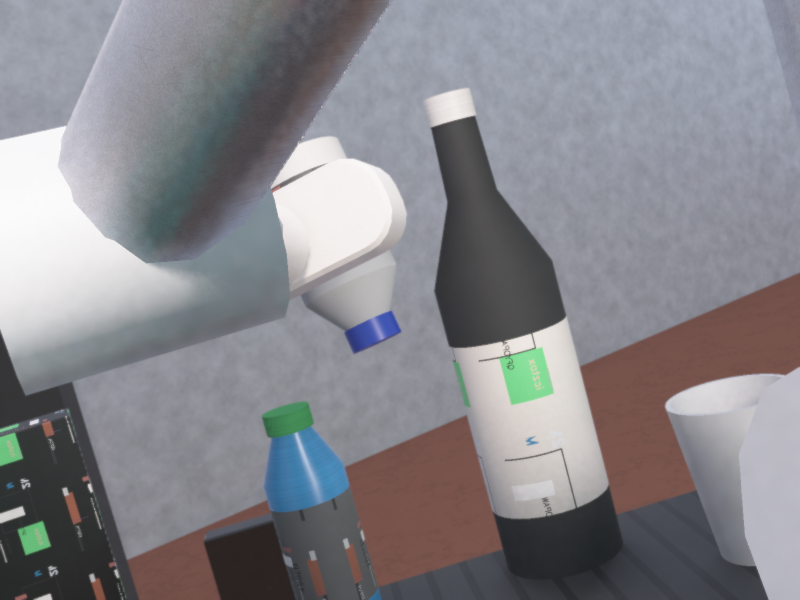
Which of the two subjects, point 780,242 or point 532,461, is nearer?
point 532,461

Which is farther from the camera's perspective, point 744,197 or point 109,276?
point 744,197

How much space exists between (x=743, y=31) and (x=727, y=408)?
14.746 ft

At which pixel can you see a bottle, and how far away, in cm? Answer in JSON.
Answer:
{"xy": [516, 366], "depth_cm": 59.2}

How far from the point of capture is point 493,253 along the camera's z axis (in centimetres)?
59.2

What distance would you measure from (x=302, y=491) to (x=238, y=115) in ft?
1.21

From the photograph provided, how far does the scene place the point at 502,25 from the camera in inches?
154.00

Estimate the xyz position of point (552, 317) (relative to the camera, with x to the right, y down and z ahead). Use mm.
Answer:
(92, 11, 600)

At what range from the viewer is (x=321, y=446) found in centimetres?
61.2

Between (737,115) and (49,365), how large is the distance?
15.392 ft

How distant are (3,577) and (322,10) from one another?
441mm

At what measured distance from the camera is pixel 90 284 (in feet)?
0.98

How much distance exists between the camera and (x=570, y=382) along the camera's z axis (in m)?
0.60

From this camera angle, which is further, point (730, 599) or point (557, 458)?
point (557, 458)

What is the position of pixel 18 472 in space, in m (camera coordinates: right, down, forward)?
(-0.216, 0.098, 0.566)

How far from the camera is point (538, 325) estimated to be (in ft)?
1.95

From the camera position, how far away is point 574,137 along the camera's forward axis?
407.8 cm

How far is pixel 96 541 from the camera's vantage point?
0.58m
